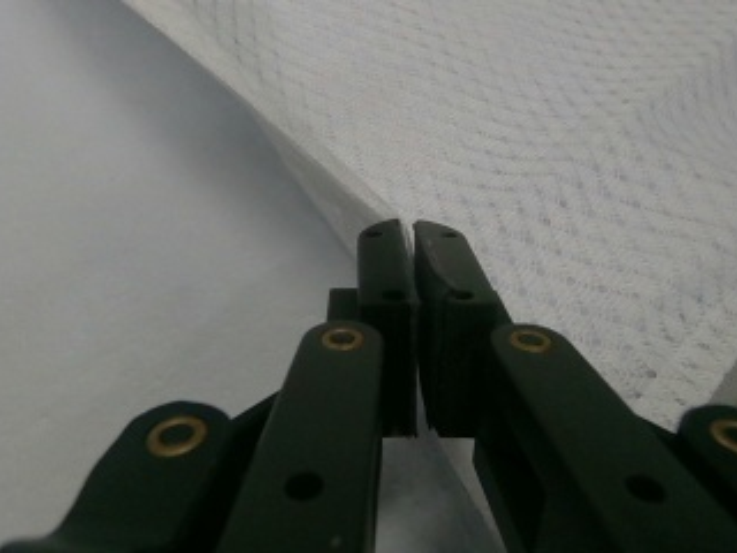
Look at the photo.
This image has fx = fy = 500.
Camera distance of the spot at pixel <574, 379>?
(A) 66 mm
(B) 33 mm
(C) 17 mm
A
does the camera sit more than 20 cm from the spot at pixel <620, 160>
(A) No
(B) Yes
A
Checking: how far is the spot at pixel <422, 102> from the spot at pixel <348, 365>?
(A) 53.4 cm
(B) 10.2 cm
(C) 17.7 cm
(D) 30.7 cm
B
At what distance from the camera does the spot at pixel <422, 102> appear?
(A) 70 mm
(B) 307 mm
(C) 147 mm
C
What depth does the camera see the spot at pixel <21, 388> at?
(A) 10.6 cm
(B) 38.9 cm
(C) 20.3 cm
A
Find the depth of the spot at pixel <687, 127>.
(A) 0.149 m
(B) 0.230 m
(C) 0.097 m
A
